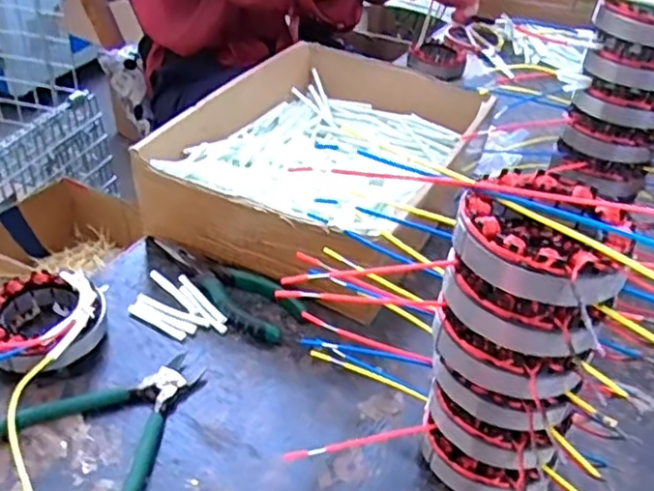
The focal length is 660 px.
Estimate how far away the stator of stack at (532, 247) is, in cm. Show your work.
Edge pixels: (452, 242), (634, 242)
True size ~ 9.2 cm
Apparent size = 634 - 452 = 182 px
Distance from the camera = focal length * true size / apparent size = 660 * 9.2 / 182 = 33.4 cm
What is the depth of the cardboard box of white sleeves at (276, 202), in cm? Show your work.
Edge pixels: (131, 158), (479, 158)
True size ~ 35.1 cm
Apparent size = 479 - 131 = 348 px
Distance from the camera = focal length * true size / apparent size = 660 * 35.1 / 348 = 66.6 cm
